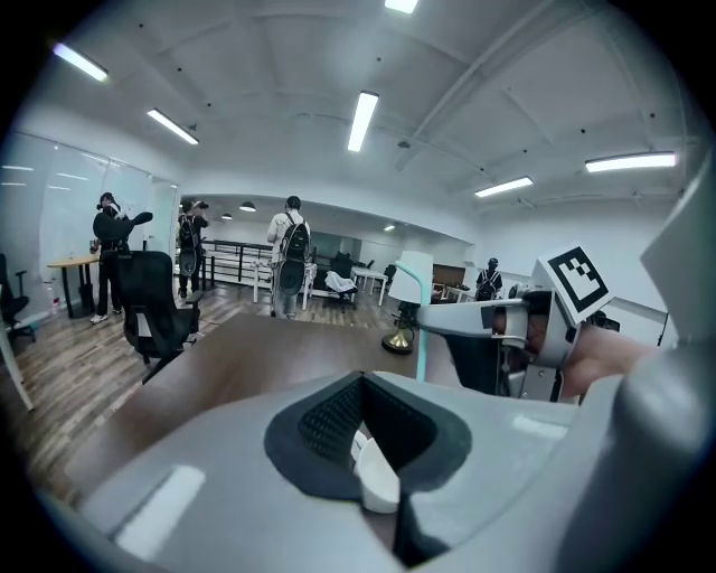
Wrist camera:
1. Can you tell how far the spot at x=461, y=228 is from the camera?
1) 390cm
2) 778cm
1
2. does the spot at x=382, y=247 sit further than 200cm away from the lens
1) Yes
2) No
1
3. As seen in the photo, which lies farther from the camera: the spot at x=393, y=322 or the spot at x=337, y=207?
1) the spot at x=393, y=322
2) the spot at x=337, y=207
2
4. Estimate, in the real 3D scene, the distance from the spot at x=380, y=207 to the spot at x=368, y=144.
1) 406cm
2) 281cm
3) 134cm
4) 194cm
3
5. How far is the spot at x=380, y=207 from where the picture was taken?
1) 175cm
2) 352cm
2
